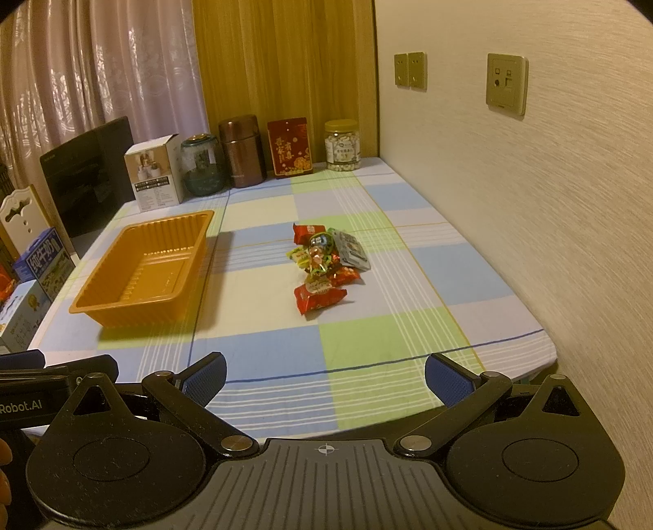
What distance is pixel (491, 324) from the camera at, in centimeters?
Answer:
It's about 35.7 cm away.
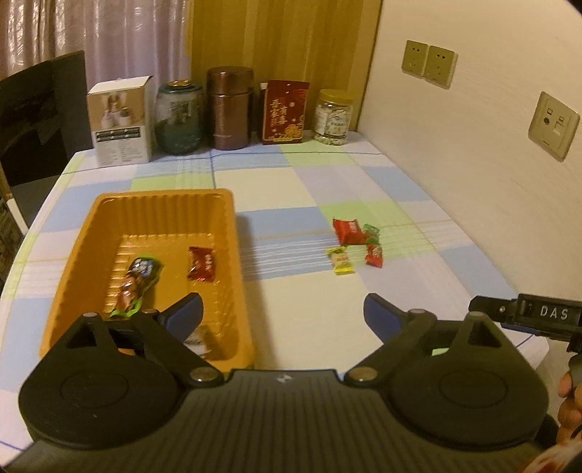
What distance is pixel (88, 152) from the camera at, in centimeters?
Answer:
It's about 56.8 cm away.
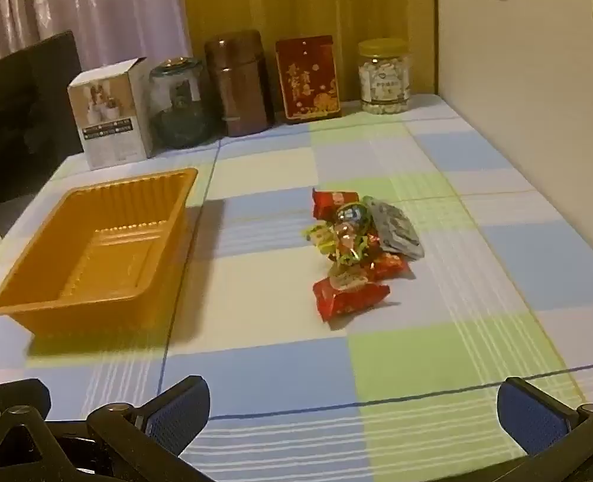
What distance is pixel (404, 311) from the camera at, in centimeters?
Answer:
It's about 39.5 cm away.
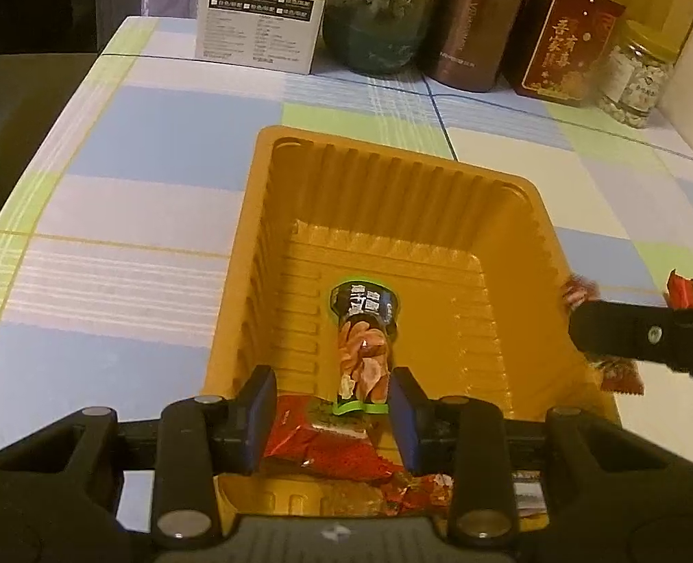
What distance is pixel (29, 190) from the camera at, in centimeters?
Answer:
It's about 34.0 cm away.
